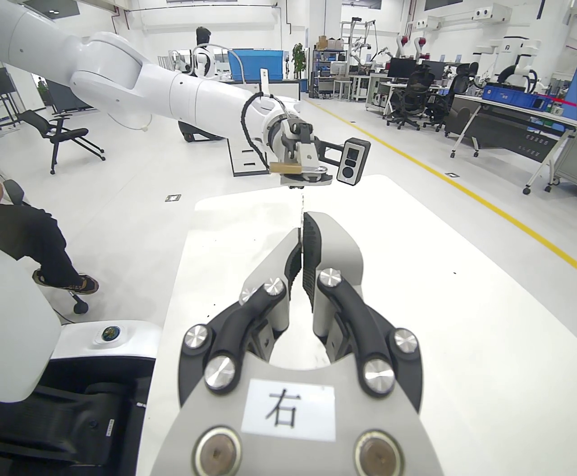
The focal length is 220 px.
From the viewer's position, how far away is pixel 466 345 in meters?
0.285

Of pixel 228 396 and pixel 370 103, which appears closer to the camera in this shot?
pixel 228 396

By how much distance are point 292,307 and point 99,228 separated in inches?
88.66

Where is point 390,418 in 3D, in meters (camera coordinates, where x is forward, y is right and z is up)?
(0.053, 0.023, -0.049)

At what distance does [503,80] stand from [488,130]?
3.658 ft

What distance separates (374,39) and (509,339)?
759.3 cm

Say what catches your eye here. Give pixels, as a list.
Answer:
- key [302, 209]

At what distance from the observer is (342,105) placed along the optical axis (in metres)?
5.511

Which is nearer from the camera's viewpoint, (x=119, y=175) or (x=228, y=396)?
(x=228, y=396)

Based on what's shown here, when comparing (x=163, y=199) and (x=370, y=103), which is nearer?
(x=163, y=199)

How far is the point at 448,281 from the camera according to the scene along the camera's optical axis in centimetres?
37.2

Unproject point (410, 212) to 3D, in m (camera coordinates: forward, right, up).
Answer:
(0.539, 0.280, 0.037)

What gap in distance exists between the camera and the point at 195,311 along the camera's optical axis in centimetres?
34.3

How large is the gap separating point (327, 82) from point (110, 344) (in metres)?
6.676

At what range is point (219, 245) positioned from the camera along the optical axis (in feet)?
1.535

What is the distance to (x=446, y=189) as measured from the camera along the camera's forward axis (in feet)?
7.248

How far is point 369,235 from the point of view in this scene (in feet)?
1.560

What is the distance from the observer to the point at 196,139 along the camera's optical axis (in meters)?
3.779
